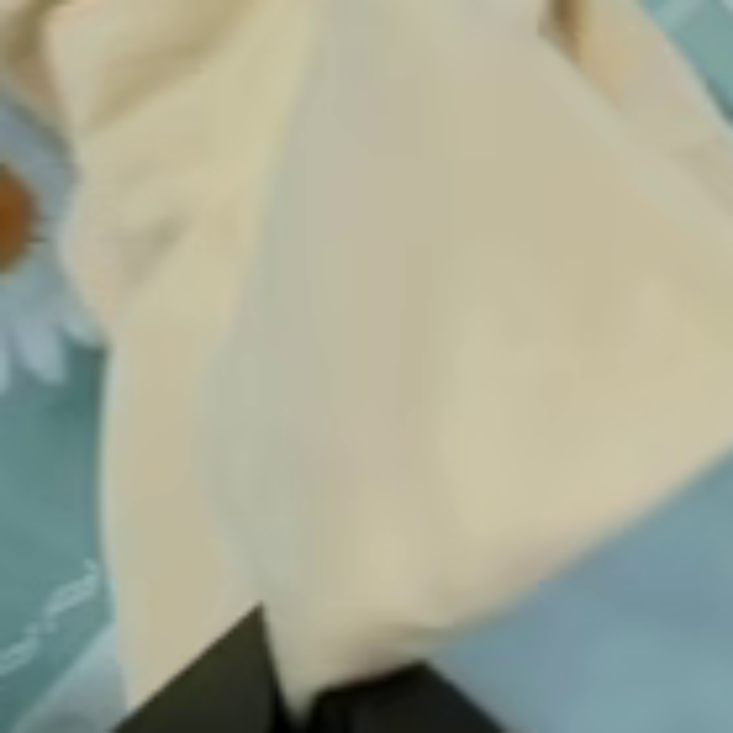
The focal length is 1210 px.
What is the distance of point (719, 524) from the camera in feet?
1.512

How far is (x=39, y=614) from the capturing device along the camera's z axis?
0.465 meters

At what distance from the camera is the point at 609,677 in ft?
1.555

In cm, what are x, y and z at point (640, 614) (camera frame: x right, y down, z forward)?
(10.5, 9.5, 46.8)

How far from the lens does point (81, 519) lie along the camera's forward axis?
457 mm

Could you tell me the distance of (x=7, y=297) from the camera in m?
0.436

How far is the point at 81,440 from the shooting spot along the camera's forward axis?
0.449 meters

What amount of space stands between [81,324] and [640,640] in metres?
0.245

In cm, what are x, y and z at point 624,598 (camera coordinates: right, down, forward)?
(9.8, 8.9, 46.7)

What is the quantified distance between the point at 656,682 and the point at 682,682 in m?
0.010

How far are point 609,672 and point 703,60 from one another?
0.753ft

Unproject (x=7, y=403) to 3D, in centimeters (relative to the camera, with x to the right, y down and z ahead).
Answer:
(-13.4, 1.4, 44.4)

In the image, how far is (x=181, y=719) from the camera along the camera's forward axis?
142 millimetres

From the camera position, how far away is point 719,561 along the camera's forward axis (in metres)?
0.464

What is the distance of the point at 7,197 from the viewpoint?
42.9 cm
